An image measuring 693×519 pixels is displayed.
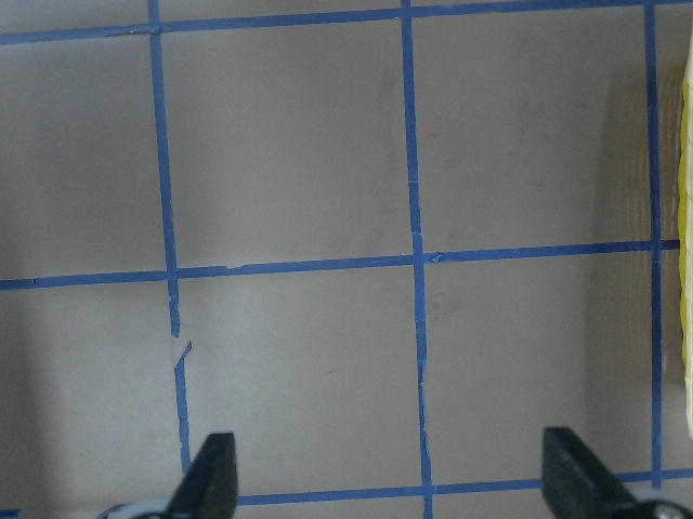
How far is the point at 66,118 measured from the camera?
47.9cm

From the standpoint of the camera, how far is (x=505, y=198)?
492mm

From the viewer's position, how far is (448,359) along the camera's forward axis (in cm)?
50.3

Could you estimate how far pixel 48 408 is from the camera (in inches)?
19.86

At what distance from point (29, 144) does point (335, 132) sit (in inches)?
11.60

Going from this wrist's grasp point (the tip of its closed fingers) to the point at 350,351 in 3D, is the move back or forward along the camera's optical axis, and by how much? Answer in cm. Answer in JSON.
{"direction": "forward", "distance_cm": 34.3}

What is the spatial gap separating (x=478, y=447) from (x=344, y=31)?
0.43 m

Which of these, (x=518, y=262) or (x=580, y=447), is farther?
(x=518, y=262)

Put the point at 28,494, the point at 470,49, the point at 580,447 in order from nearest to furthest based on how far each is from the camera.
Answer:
the point at 580,447 < the point at 470,49 < the point at 28,494

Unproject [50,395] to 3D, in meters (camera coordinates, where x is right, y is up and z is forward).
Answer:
(-0.306, -0.141, 0.503)

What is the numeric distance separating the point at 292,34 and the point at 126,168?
8.11 inches

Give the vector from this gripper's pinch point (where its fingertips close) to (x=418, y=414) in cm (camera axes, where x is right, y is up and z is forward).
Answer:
(5.6, -10.1, 34.8)

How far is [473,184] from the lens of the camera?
491mm

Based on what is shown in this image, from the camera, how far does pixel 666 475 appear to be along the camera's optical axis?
0.51m

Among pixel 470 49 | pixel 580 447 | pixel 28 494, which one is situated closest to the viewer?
pixel 580 447

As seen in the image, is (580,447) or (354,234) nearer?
(580,447)

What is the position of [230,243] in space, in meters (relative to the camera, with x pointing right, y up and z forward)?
(-0.121, 0.012, 0.493)

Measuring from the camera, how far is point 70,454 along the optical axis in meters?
0.51

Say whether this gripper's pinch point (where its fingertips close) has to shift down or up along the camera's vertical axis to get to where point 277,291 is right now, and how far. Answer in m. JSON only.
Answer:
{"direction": "up", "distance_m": 0.025}

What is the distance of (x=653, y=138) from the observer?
0.49 meters

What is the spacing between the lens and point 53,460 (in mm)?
509

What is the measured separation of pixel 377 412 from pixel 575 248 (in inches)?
10.14

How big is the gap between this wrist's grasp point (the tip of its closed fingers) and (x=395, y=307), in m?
0.34

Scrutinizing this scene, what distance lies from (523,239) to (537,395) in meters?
0.16

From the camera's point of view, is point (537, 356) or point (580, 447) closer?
point (580, 447)

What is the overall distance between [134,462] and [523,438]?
1.304 feet

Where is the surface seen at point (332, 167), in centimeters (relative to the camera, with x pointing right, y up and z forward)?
(-2.0, 8.7, 48.8)
